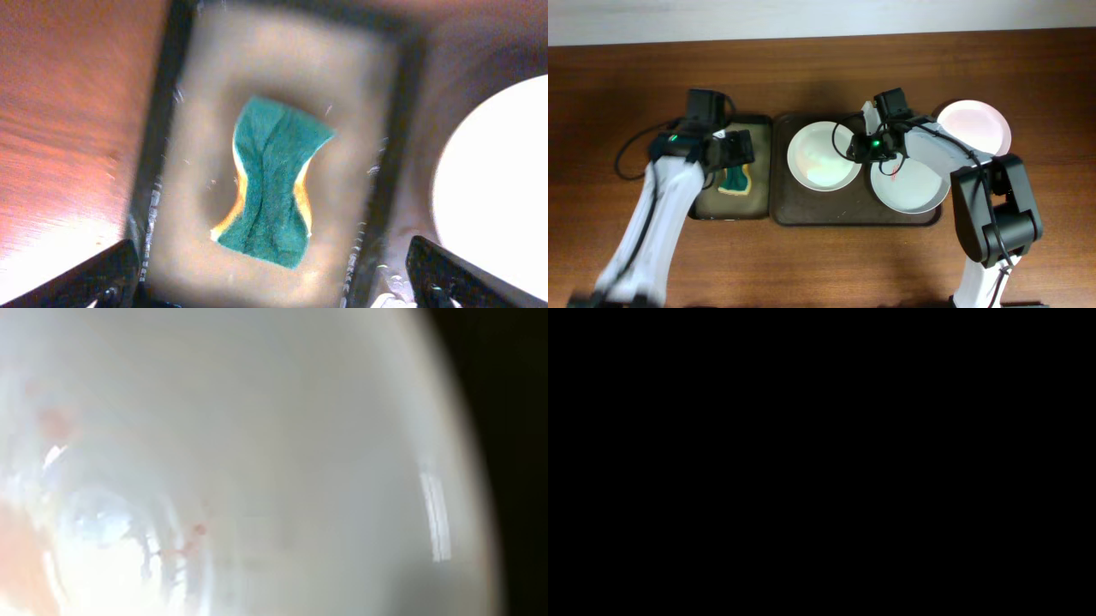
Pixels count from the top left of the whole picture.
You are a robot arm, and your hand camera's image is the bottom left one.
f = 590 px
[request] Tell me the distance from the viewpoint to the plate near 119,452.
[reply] About 13.2 cm.
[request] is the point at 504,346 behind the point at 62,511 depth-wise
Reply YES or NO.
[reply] NO.
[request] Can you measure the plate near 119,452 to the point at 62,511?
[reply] The distance is about 2.4 cm.
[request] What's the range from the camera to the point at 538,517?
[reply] The camera is 8.7 cm from the point at 538,517.
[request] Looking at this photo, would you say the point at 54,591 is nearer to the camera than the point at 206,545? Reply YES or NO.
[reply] NO.
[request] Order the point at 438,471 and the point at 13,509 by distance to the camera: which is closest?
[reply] Going with the point at 438,471.
